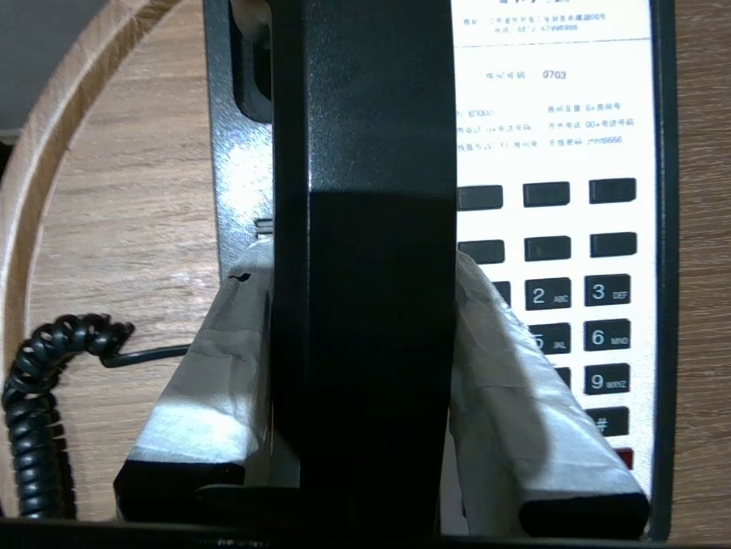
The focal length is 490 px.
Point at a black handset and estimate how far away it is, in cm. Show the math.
Location: (364, 190)
Edges: (275, 267), (454, 266)
Size in the image = √((454 − 275)² + (267 − 266)²) = 179 px
Actual size ≈ 3.3 cm
Distance from the camera = focal length × actual size / size in the image = 490 × 3.3 / 179 = 9.0 cm
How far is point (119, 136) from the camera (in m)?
0.210
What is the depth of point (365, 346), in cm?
9.0
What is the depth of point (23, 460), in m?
0.189
